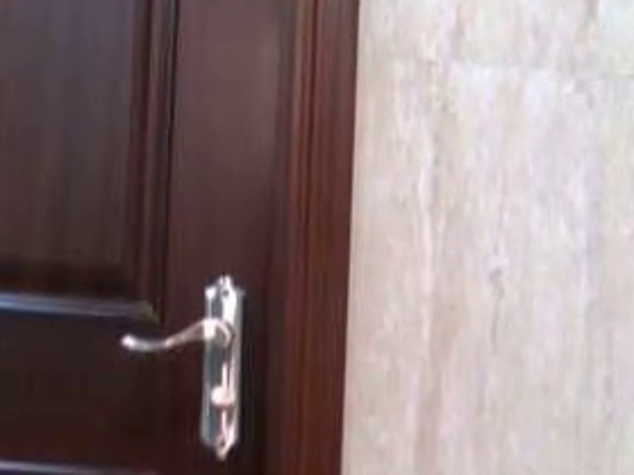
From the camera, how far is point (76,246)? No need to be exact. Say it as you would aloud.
Eighty centimetres

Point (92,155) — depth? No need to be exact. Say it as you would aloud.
Eighty-one centimetres

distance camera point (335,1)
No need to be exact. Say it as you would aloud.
Seventy-three centimetres

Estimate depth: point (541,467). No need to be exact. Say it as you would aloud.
Seventy-two centimetres

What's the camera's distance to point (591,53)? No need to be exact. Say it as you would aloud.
Seventy-six centimetres

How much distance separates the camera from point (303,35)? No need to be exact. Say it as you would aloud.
Seventy-two centimetres

